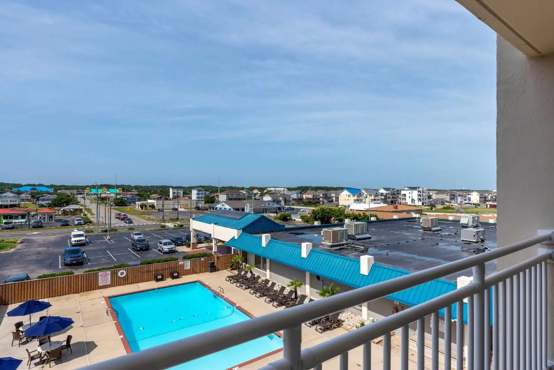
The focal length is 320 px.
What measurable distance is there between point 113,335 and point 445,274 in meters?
12.5

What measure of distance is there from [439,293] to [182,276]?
14.0m

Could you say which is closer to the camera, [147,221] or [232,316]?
[232,316]

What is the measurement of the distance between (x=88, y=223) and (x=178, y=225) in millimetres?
13672

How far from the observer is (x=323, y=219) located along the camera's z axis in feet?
125

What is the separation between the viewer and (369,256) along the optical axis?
10410mm

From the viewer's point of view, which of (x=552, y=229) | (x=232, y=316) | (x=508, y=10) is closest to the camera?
(x=508, y=10)

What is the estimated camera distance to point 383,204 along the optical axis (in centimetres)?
5998

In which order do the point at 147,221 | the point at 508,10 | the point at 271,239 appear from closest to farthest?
the point at 508,10
the point at 271,239
the point at 147,221

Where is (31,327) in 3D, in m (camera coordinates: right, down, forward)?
(-7.35, 4.26, 9.85)

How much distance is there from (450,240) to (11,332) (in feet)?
60.7

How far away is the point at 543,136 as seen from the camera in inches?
94.9

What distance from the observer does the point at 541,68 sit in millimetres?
2425

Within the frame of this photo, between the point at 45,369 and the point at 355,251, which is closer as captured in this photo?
the point at 45,369

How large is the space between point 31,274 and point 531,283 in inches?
946

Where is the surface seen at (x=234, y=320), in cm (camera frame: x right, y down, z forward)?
(-165, 524, 1257)

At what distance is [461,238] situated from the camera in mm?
15481

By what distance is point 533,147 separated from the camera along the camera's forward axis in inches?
97.0

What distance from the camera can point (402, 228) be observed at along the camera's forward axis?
21.5 metres

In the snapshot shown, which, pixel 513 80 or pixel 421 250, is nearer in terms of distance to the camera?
pixel 513 80

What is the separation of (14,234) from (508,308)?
4531 centimetres

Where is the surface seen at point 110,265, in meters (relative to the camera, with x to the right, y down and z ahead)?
(-10.99, 5.32, 21.71)

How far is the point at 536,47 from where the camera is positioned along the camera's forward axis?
2.23 metres
